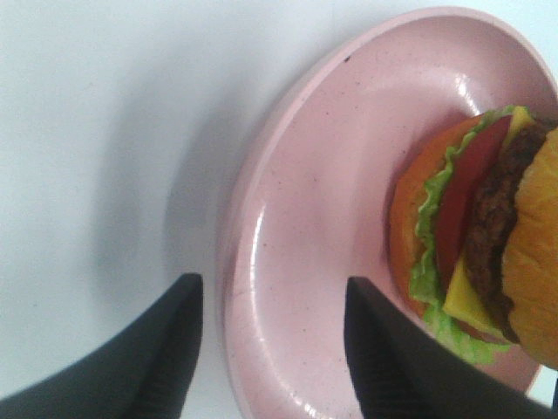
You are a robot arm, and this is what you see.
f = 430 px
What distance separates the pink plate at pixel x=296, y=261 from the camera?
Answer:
15.9 cm.
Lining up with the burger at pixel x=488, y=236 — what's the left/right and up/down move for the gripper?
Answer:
Right: 7.5 cm, then up: 0.3 cm.
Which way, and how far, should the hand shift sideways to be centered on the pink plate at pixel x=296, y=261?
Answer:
Right: 0.7 cm.
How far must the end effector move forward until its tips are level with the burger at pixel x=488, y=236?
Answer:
3.7 cm.
